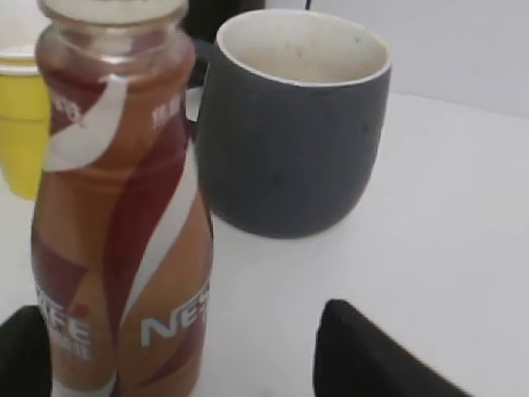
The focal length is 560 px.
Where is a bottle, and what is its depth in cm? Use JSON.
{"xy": [122, 228], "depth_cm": 13.9}
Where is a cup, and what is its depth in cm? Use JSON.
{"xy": [294, 100], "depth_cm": 22.4}
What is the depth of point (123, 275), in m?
0.147
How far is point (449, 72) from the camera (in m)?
0.378
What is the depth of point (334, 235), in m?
0.278
